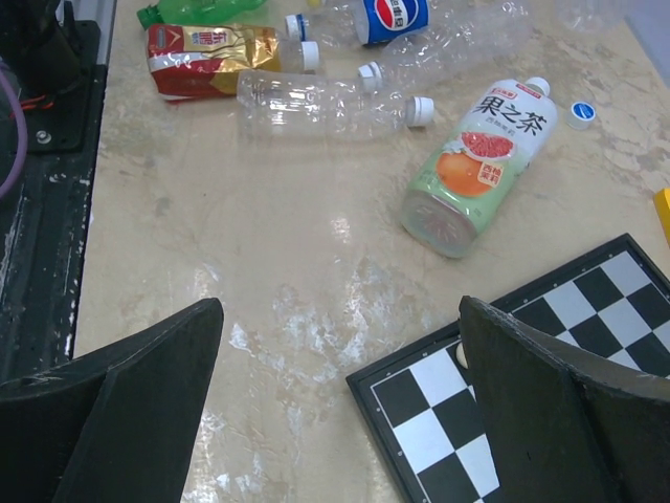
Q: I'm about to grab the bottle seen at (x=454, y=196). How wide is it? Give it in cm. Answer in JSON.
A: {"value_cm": 7.1}
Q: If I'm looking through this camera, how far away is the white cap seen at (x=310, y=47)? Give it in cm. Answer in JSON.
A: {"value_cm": 46.5}
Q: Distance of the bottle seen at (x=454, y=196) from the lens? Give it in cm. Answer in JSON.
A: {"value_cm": 34.1}
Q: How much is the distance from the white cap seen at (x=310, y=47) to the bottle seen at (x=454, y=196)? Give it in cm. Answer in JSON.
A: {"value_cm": 26.0}
